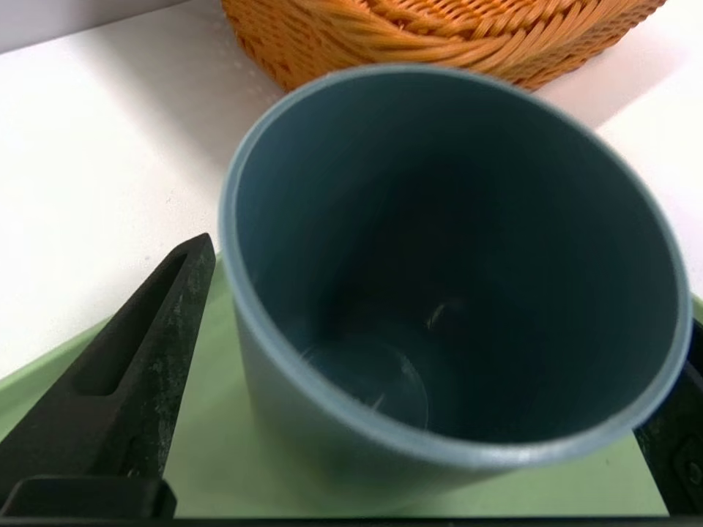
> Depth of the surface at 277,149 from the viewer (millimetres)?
85
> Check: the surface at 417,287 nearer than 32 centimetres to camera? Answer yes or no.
yes
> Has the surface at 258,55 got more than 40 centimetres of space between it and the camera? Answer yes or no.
no
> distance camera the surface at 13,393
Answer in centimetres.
14.6
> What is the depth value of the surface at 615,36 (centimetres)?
28.6
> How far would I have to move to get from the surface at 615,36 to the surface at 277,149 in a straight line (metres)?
0.291
